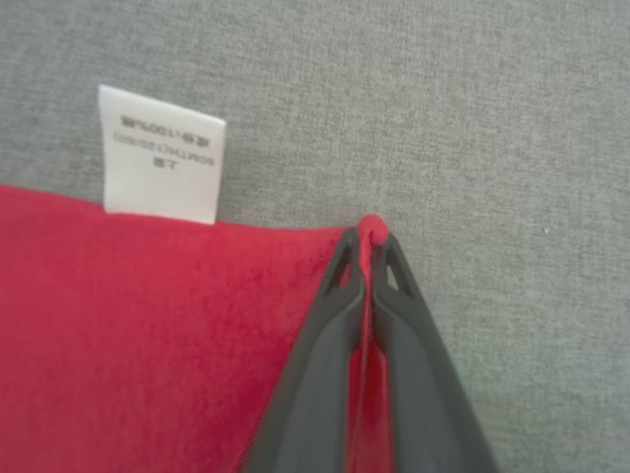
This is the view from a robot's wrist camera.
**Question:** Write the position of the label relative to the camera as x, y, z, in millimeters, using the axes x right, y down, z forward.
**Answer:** (-42, -15, 84)

